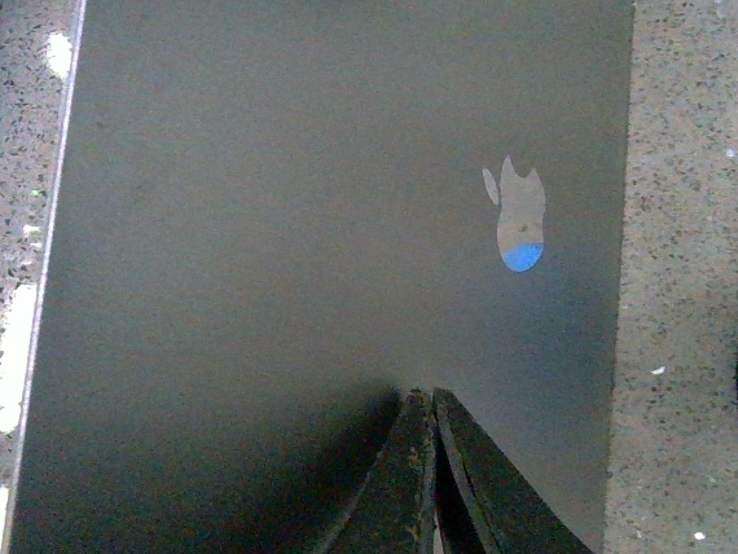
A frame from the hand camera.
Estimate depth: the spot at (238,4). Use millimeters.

84 mm

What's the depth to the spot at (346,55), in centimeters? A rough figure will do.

10 cm

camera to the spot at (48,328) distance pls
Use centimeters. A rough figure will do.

6 cm

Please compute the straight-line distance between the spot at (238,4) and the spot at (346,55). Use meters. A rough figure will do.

0.02 m

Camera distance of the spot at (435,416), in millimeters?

92 mm

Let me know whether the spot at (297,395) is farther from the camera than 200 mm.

no

